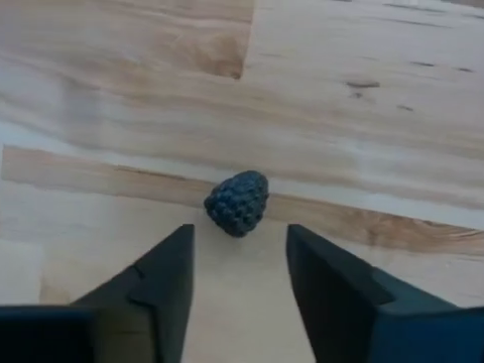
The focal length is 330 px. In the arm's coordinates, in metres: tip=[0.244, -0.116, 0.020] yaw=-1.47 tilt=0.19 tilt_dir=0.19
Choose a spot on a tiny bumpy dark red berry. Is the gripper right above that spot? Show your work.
Tiny bumpy dark red berry: at (237, 203)
Going straight down, the gripper lands at: (244, 227)
Gap right in the image ≈ -0.002 m
Gap up in the image ≈ 0.009 m
Image right, in the arm's axes = (cos(yaw), sin(yaw)) = (cos(-1.47), sin(-1.47)) = (0.101, -0.995)
Image up, in the arm's axes = (-sin(yaw), cos(yaw)) = (0.995, 0.101)
Move = gap right · image right + gap up · image up = -0.002 · (0.101, -0.995) + 0.009 · (0.995, 0.101) = (0.009, 0.003) m
Goal = tip + move = (0.244, -0.116) + (0.009, 0.003) = (0.253, -0.113) m
Length of the move = √(0.009² + 0.003²) = 0.009 m
Lined up (within 0.02 m)? 0.009 < 0.02, so yes
